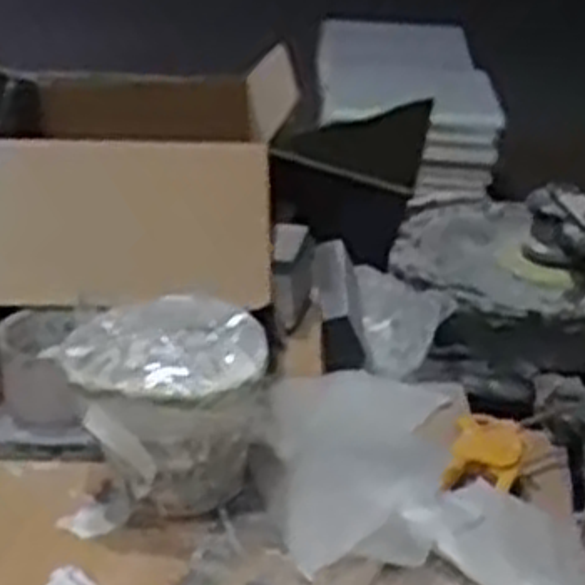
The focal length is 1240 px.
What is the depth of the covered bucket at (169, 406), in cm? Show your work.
Opposite edges: (43, 354), (269, 352)
Real size: about 15.6 cm
Size in pixels = sqrt((269 - 43)^2 + (354 - 352)^2) = 226 px
Distance = focal length * real size / size in pixels = 1240 * 15.6 / 226 = 85.6 cm
